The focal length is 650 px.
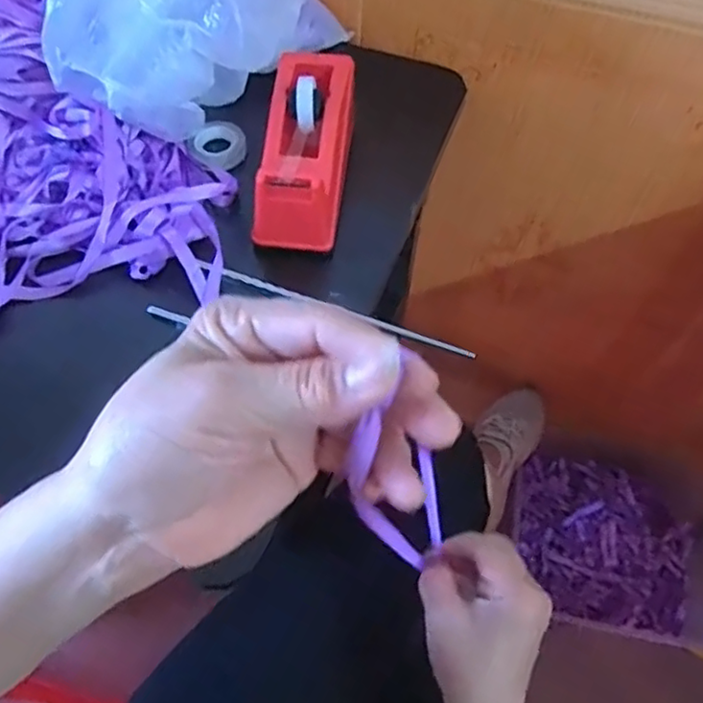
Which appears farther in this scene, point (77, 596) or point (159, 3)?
point (159, 3)

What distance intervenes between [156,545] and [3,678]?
0.444 feet

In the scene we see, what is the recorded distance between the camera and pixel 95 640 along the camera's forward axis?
3.043 feet

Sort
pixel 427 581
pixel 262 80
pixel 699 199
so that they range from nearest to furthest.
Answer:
1. pixel 427 581
2. pixel 262 80
3. pixel 699 199

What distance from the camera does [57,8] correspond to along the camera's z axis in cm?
46.1

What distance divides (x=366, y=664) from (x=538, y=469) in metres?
0.681

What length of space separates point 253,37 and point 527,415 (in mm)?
732

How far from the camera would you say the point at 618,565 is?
1007 mm

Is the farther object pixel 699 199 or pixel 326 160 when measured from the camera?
pixel 699 199

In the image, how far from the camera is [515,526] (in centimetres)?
103.2

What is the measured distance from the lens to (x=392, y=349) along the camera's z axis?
0.194 metres

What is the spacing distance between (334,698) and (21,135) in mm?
496

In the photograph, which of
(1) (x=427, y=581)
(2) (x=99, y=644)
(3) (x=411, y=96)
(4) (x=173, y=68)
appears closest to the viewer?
(1) (x=427, y=581)

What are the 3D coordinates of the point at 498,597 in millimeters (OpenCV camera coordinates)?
(89, 149, 395)

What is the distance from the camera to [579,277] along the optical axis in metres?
0.850

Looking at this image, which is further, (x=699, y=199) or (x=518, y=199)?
(x=518, y=199)

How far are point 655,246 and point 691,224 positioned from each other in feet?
0.170

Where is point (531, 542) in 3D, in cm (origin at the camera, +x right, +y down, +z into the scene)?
(28.5, 30.2, 103.4)

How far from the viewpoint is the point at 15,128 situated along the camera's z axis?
51.4 centimetres

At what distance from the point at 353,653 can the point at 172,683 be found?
0.138 meters

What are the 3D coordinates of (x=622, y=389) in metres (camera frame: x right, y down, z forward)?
(0.425, 0.060, 1.023)

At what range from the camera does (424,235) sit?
2.619 feet

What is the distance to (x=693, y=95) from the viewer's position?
1.947ft
